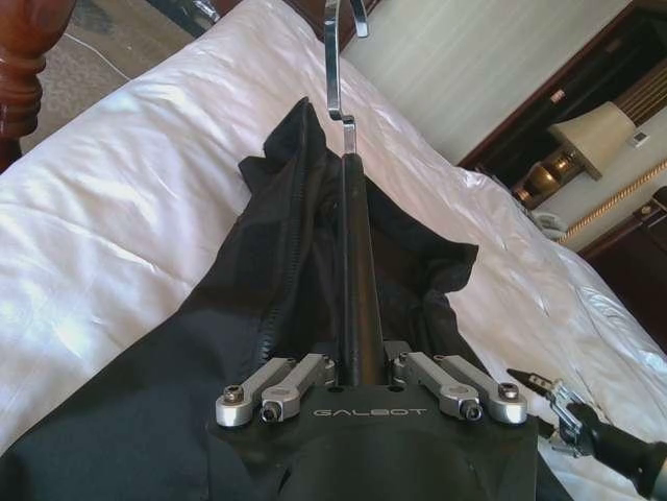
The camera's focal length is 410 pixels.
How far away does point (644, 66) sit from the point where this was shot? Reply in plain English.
About 10.7 feet from the camera.
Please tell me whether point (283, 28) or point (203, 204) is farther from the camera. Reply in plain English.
That's point (283, 28).
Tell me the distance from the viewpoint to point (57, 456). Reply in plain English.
Depth: 0.6 feet.
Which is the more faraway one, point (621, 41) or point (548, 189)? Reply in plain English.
The farther one is point (621, 41).
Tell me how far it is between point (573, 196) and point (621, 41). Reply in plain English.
Somewhere around 5.1 feet.
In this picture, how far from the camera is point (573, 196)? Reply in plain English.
Around 8.6 feet.
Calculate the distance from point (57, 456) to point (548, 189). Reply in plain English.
approx 9.3 feet
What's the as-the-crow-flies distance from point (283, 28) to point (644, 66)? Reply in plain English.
Just about 11.3 feet.
